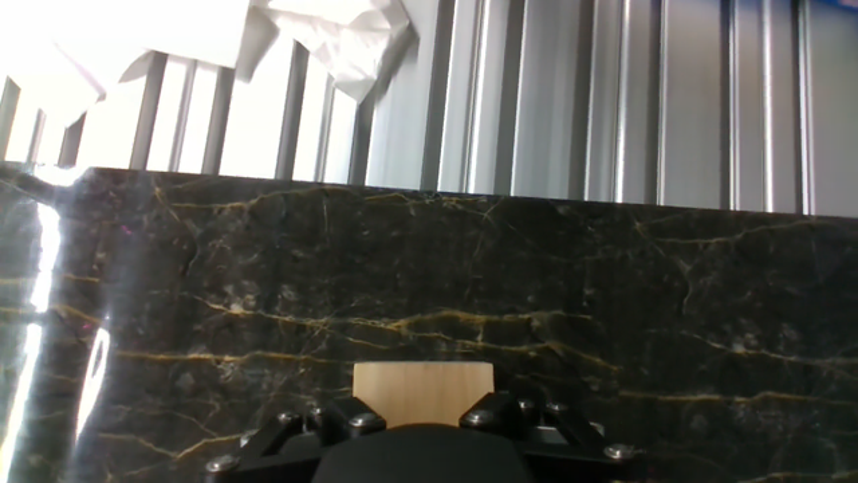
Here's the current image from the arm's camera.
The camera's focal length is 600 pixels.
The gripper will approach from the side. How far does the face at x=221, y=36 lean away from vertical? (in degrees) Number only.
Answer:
75
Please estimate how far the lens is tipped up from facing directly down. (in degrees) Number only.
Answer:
11
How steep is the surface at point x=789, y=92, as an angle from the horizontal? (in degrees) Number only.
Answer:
0
